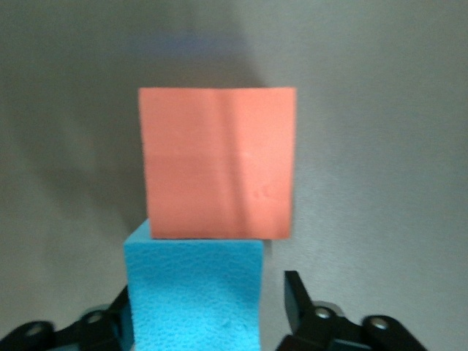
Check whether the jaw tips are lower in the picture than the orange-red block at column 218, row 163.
yes
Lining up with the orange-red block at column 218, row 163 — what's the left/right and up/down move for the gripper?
3 mm right, 70 mm up
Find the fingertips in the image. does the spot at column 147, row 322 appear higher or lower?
lower
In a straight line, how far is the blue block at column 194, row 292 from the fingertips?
47 mm
